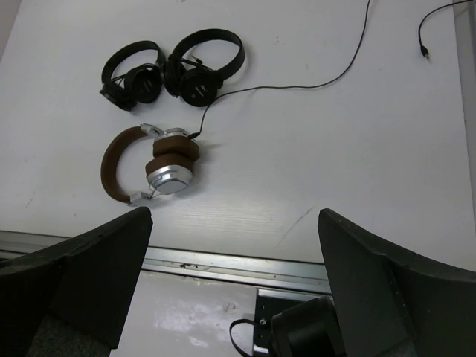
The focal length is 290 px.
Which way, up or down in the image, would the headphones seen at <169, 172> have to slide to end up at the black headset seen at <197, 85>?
Up.

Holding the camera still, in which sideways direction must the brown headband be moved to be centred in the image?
Right.

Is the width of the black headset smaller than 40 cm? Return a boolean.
True

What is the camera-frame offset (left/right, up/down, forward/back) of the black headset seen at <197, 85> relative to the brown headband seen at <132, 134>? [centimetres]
Right by 13.9 cm, up by 8.0 cm and back by 5.7 cm.

